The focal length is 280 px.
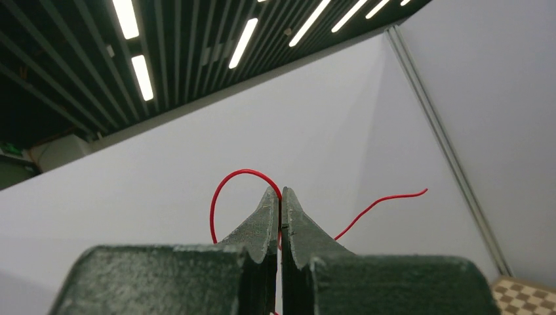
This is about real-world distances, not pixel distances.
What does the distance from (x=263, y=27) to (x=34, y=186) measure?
3.15 meters

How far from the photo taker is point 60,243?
0.57 metres

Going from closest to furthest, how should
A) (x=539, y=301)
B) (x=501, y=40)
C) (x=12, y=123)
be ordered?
(x=501, y=40) → (x=539, y=301) → (x=12, y=123)

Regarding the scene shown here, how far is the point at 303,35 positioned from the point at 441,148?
3497 mm

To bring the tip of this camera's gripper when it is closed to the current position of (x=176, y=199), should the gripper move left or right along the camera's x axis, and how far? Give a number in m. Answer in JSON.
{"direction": "left", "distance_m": 0.246}

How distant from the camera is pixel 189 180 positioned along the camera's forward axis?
2.190 ft

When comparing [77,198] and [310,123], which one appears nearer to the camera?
[77,198]

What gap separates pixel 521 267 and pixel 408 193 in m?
0.46

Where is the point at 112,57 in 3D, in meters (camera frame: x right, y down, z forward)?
(-1.498, -0.901, 2.461)

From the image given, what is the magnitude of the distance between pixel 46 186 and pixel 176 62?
2.81m

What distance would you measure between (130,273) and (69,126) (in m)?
4.12

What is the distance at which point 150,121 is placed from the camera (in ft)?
14.13

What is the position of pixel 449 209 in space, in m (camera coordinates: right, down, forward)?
(0.552, 0.164, 0.933)

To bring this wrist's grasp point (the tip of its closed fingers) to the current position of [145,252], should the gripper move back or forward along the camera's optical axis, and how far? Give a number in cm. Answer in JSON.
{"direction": "back", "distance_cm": 11.6}

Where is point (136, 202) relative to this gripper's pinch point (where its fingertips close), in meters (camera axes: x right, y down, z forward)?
(-0.324, 0.076, 0.474)

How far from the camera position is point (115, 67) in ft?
8.58

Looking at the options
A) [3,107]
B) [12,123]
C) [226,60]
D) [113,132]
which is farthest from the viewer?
[113,132]

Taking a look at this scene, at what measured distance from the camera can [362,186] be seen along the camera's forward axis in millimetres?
832

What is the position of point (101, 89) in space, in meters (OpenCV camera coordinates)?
(-1.846, -0.719, 2.859)

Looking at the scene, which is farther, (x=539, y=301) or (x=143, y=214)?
(x=539, y=301)

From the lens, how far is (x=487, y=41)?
719 millimetres

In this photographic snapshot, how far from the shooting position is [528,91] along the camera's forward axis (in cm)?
69.4

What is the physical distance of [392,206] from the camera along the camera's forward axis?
2.814ft

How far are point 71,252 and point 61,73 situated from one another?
2.50 meters

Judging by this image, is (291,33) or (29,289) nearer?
(29,289)

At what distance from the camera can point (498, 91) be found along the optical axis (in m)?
0.75

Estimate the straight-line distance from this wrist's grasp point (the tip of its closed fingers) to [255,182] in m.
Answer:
0.59
